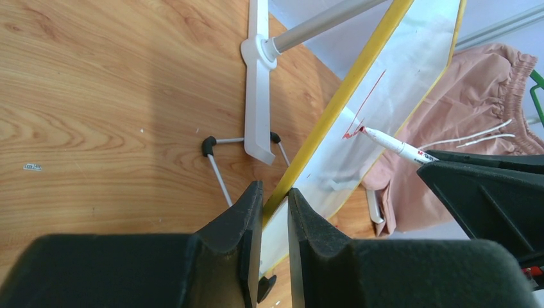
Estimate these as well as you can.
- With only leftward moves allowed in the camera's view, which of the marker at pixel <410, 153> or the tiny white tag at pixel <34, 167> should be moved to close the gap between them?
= the marker
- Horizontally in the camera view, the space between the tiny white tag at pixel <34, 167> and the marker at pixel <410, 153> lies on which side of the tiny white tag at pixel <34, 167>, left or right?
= right
